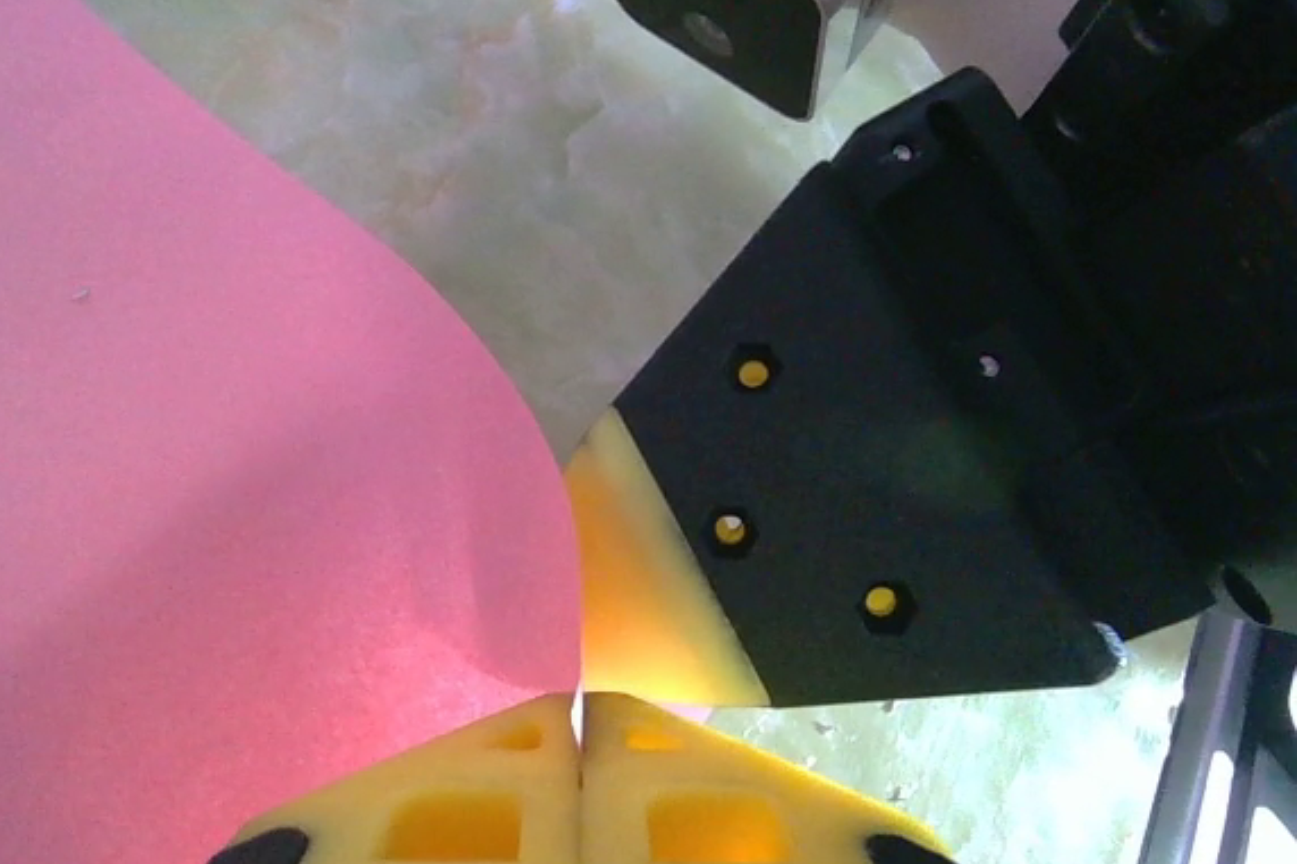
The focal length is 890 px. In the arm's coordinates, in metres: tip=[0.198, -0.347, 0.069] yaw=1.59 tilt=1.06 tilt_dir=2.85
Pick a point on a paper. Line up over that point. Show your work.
Paper: pixel (141, 545)
Going straight down, the gripper lands at: (410, 737)
Offset right in the picture ~ -0.045 m
Offset up in the picture ~ 0.024 m
Picture right, in the arm's axes = (cos(yaw), sin(yaw)) = (cos(1.59), sin(1.59)) = (-0.019, 1.000)
Picture up, in the arm's axes = (-sin(yaw), cos(yaw)) = (-1.000, -0.019)
Move = offset right * picture right + offset up * picture up = -0.045 * (-0.019, 1.000) + 0.024 * (-1.000, -0.019) = (-0.023, -0.045) m
New position = tip + move = (0.198, -0.347) + (-0.023, -0.045) = (0.175, -0.392) m
Distance to move = sqrt((-0.023)**2 + (-0.045)**2) = 0.051 m
Lined up before moving (within 0.02 m)? 0.051 >= 0.02, so no
